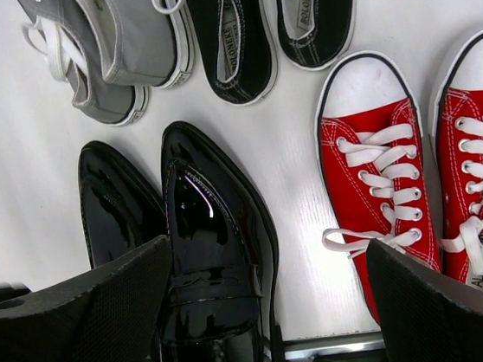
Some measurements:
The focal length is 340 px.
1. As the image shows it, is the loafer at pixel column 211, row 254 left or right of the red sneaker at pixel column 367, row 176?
left
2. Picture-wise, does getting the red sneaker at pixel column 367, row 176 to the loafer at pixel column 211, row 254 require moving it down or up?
down
